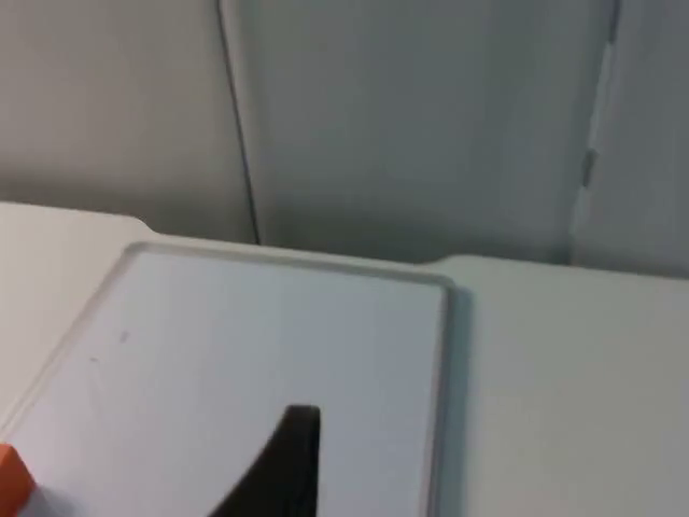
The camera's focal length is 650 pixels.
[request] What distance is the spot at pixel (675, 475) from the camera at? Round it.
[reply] Maybe 54 centimeters.
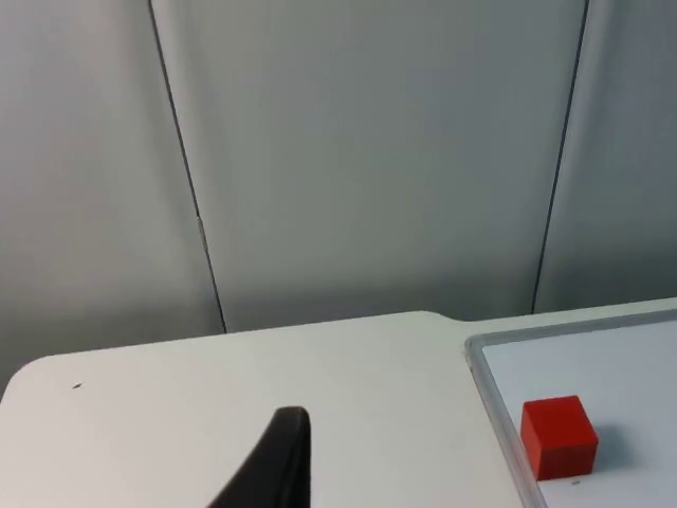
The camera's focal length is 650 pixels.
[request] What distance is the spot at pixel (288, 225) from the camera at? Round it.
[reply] Maybe 74 centimeters.
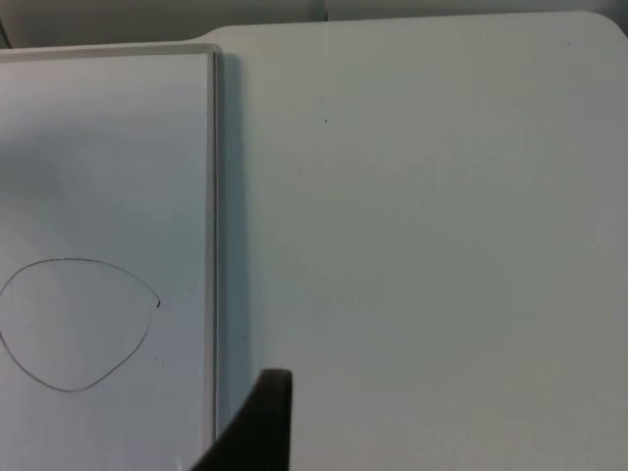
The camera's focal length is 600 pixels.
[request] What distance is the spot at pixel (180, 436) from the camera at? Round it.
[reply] Maybe 39 centimeters.
